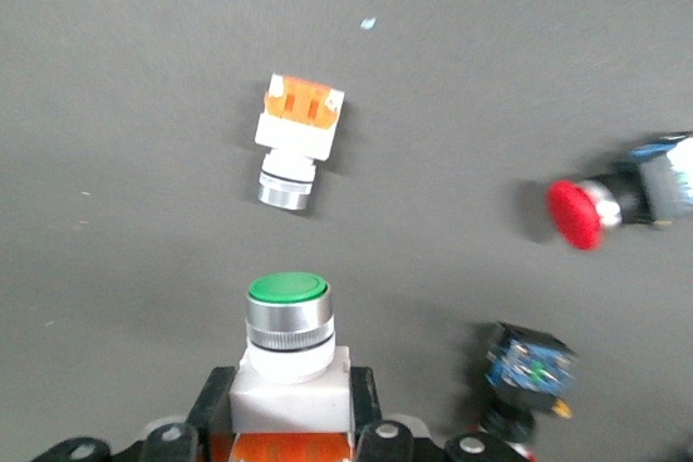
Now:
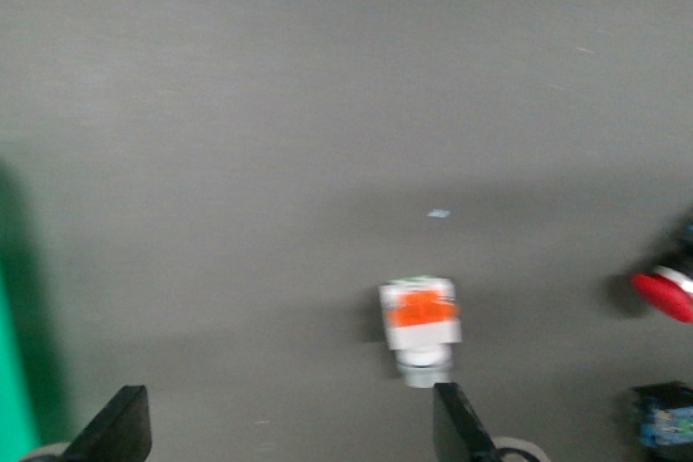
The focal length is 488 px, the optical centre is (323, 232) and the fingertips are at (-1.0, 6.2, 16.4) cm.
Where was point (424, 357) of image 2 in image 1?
[285, 167]
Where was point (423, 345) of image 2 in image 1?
[288, 150]
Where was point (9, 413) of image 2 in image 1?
out of view
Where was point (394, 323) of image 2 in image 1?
[269, 108]
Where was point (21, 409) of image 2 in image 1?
out of view
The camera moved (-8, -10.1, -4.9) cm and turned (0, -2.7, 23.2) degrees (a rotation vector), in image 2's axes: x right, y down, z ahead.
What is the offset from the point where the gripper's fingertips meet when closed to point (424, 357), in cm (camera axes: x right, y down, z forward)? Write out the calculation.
Match in image 1: (285, 167)
Lens distortion: small
With the camera's turn undone = (285, 167) rotated by (0, 2.7, -23.2) degrees = (285, 183)
Parallax in y = 183 - 357 = -174 px
Pixels from centre = 183 - 232 = -49 px
Depth = (focal length * move down - pixels from centre * move ahead) / parallax = (488 * (-10.1) - (-49) * (-4.9)) / (-174) = (-4928.8 - 240.1) / (-174) = -5168.9 / (-174) = 29.7 cm
Right of the camera = (x - centre x) * depth / focal length = (424 - 323) * 29.7 / 488 = 6.1 cm
Down from the camera = (y - centre y) * depth / focal length = (357 - 232) * 29.7 / 488 = 7.6 cm
Offset = (right, down, depth) - fingertips = (6.1, 7.6, 29.7) - (-1.0, 6.2, 16.4) = (7.1, 1.4, 13.3) cm
Between the fingers? no
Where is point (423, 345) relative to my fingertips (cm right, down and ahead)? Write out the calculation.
Match in image 1: (288, 150)
Lens distortion: small
With the camera's turn undone = (288, 150) rotated by (0, 2.7, -23.2) degrees = (281, 166)
Parallax in y = 166 - 345 = -179 px
Pixels from centre = 166 - 232 = -66 px
Depth = (focal length * move down - pixels from centre * move ahead) / parallax = (488 * (-10.1) - (-66) * (-4.9)) / (-179) = (-4928.8 - 323.4) / (-179) = -5252.2 / (-179) = 29.3 cm
Right of the camera = (x - centre x) * depth / focal length = (423 - 323) * 29.3 / 488 = 6.0 cm
Down from the camera = (y - centre y) * depth / focal length = (345 - 232) * 29.3 / 488 = 6.8 cm
Offset = (right, down, depth) - fingertips = (6.0, 6.8, 29.3) - (-1.0, 6.2, 16.4) = (7.0, 0.6, 12.9) cm
Between the fingers? no
